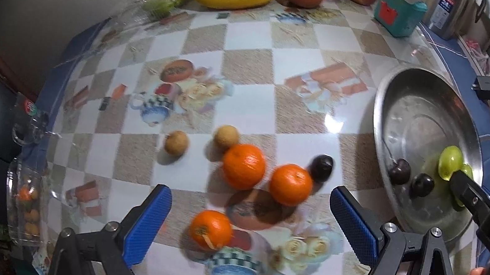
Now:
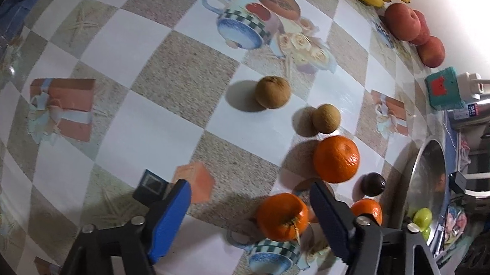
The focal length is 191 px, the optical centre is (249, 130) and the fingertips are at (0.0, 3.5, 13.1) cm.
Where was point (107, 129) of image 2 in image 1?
[108, 204]
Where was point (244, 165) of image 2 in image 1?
[180, 200]
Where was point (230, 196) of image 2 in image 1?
[178, 224]
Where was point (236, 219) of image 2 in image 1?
[188, 240]
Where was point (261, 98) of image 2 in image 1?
[169, 152]
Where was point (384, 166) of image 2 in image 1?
[342, 140]
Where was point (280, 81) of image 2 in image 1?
[172, 134]
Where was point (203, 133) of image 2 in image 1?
[150, 188]
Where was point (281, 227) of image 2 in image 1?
[197, 236]
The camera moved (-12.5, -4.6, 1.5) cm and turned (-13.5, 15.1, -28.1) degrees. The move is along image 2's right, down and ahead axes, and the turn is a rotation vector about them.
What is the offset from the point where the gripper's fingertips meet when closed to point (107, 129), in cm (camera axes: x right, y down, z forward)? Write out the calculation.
Same point in image 1: (108, 204)
Lens distortion: too large to triangulate
Depth by eye ≈ 11.3 cm
Right of the camera ≈ -10.5 cm
Down from the camera ≈ -0.1 cm
Offset = (right, down, depth) - fingertips = (-10.5, -0.1, 11.3) - (0.0, 3.5, 13.1) = (-10.5, -3.6, -1.8) cm
If I closed now, would that point be between the fingertips? no
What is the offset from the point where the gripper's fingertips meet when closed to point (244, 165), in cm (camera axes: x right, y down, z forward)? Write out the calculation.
Same point in image 1: (180, 200)
Lens distortion: too large to triangulate
Depth by eye ≈ 14.1 cm
Right of the camera = (x - centre x) · depth / focal length = (244 - 249) · 14.1 / 191 = -0.4 cm
Down from the camera = (y - centre y) · depth / focal length = (165 - 130) · 14.1 / 191 = 2.6 cm
Offset = (right, down, depth) - fingertips = (-0.4, 2.6, 14.1) - (0.0, 3.5, 13.1) = (-0.4, -0.9, 1.0) cm
If I closed now, would that point be between the fingertips? maybe
